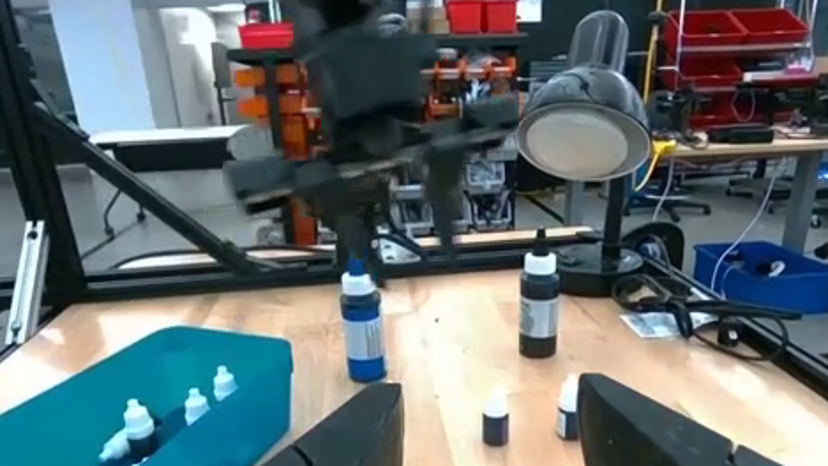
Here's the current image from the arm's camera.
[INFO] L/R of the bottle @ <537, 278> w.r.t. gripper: Right
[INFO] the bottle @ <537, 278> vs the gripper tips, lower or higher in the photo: Higher
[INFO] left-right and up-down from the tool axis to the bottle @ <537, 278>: Right: 8 cm, then down: 11 cm
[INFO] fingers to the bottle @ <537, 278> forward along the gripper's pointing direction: 39 cm
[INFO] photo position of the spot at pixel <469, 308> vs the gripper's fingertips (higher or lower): Higher
